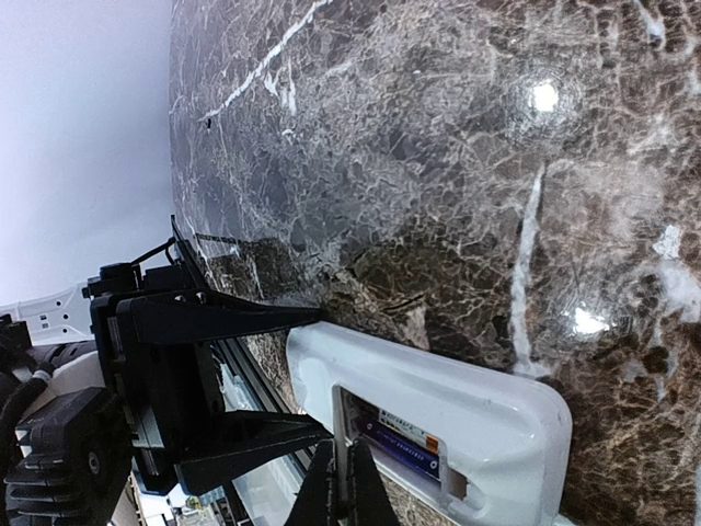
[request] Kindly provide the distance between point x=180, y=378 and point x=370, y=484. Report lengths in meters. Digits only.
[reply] 0.136
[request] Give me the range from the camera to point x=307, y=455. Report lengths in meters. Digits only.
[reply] 0.229
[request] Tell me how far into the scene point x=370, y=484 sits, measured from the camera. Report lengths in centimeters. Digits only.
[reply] 6.9
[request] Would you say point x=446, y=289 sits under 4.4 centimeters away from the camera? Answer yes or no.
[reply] no
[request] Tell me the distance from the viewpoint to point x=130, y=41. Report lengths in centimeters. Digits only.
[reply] 47.6
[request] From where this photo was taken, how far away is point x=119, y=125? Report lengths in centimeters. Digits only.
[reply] 52.4
